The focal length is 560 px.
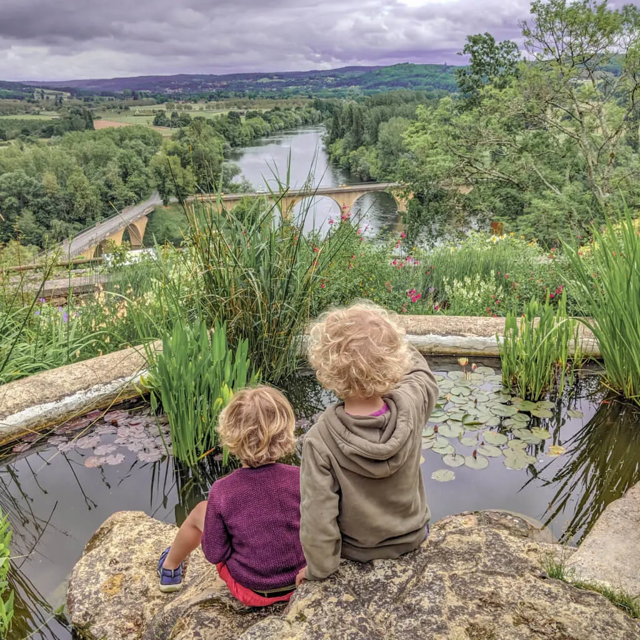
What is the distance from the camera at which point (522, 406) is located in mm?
2838

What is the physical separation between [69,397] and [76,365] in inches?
9.1

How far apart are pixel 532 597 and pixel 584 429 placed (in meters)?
1.68

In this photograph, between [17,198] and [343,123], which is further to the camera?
[343,123]

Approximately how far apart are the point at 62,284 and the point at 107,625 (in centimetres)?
641

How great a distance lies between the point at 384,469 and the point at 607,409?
204 cm

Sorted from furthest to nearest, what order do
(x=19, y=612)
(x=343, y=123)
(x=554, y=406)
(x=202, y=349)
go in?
1. (x=343, y=123)
2. (x=554, y=406)
3. (x=202, y=349)
4. (x=19, y=612)

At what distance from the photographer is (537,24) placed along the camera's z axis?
14078 mm

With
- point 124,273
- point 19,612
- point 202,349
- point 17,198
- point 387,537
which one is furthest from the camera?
point 17,198

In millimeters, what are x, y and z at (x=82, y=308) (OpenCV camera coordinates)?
(-1677, -82, 3965)

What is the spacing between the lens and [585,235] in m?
5.80

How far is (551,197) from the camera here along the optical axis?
15078 mm

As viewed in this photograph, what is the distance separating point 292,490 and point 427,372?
0.47m

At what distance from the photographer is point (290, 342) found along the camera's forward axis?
3070mm

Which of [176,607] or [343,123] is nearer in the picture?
[176,607]

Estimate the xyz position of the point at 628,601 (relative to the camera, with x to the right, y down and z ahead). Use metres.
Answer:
(0.69, 0.63, 1.25)

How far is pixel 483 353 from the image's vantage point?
3.43 m

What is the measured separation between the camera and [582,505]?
2191 millimetres

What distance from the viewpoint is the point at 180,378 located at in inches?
91.7

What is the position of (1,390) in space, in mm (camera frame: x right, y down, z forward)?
(-1546, 344, 2723)

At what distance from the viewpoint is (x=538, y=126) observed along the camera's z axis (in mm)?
15609

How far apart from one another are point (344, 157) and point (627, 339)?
45.1 metres

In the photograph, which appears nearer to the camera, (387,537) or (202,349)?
(387,537)
